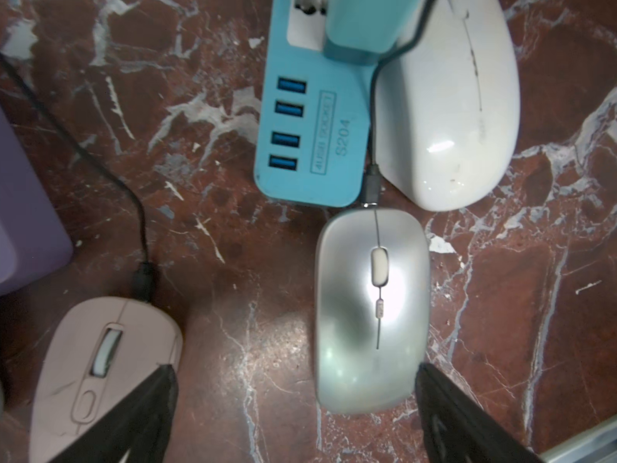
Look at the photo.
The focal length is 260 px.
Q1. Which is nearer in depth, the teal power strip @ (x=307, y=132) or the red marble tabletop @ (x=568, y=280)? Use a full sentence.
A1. For the teal power strip @ (x=307, y=132) versus the red marble tabletop @ (x=568, y=280), closer to the camera is the teal power strip.

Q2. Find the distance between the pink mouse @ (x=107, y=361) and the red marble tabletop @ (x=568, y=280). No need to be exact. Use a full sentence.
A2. The direct distance between the pink mouse @ (x=107, y=361) and the red marble tabletop @ (x=568, y=280) works out to 262 mm.

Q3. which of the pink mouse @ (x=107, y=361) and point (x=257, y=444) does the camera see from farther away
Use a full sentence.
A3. As for the pink mouse @ (x=107, y=361) and point (x=257, y=444), the farther away is point (x=257, y=444).

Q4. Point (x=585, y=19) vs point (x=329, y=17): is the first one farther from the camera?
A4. yes

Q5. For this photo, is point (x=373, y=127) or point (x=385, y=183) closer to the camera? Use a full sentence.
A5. Looking at point (x=373, y=127) and point (x=385, y=183), what sits nearer the lens is point (x=373, y=127).

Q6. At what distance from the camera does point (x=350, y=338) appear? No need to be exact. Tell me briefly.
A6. The depth at point (x=350, y=338) is 128 mm.

